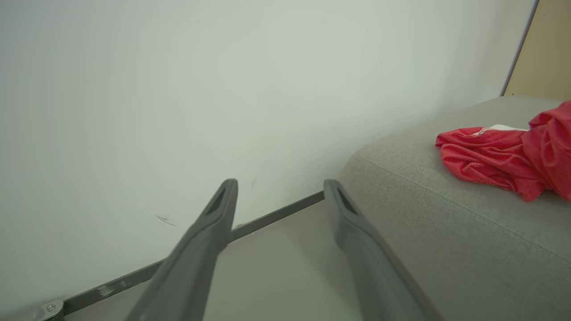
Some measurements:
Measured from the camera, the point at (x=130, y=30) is 0.408 m away.
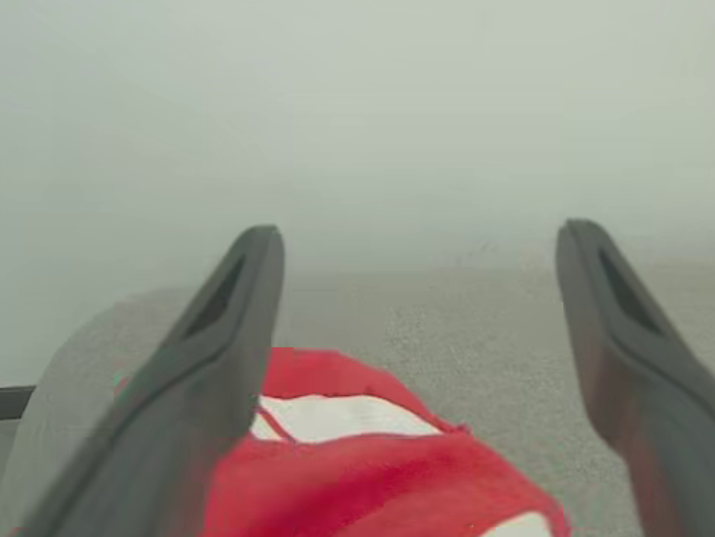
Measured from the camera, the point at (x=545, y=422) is 0.381 m away.
